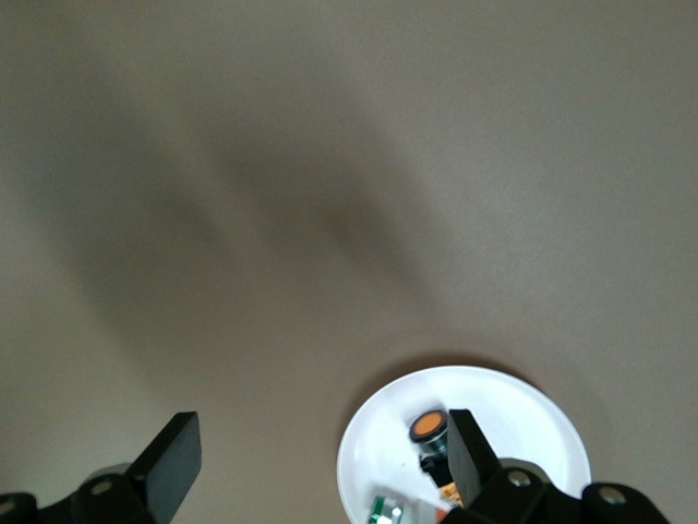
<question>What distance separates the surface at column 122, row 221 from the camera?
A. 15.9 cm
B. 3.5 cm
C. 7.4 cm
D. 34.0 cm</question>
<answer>D. 34.0 cm</answer>
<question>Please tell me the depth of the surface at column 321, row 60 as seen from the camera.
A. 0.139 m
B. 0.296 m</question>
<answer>B. 0.296 m</answer>
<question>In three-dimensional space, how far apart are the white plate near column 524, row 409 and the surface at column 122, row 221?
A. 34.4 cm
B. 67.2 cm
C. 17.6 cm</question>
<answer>A. 34.4 cm</answer>
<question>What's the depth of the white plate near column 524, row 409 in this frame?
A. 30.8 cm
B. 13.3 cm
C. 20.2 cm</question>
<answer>A. 30.8 cm</answer>
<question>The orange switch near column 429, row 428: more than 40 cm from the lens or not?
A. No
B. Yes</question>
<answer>A. No</answer>
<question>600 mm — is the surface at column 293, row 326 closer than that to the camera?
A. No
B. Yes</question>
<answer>B. Yes</answer>
